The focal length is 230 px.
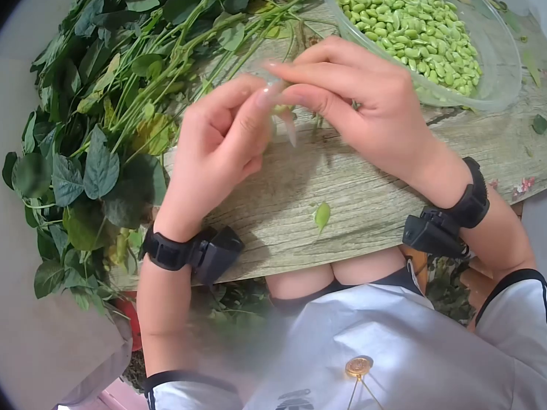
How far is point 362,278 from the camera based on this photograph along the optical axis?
1.318 feet

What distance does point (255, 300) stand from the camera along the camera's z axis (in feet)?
3.019

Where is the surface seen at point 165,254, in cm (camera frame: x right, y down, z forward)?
(-10.0, 4.5, 18.9)

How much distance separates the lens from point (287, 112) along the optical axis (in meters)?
0.158

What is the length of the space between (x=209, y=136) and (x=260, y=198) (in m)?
0.108

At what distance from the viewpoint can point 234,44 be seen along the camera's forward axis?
21.1 cm

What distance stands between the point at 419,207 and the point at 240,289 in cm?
86.2

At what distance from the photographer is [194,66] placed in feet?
0.770

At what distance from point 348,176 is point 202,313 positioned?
0.914 meters

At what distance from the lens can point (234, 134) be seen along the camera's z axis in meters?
0.148

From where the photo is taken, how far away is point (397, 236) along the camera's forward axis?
0.709 ft

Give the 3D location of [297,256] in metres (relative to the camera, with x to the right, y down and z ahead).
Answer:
(0.026, 0.056, 0.239)

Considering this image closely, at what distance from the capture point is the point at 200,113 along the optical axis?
139 mm

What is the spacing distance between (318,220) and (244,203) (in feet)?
0.267

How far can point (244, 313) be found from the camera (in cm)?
91.0

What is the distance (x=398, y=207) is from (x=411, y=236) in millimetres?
35

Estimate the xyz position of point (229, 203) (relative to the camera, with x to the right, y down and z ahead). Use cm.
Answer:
(-4.9, -0.2, 25.0)
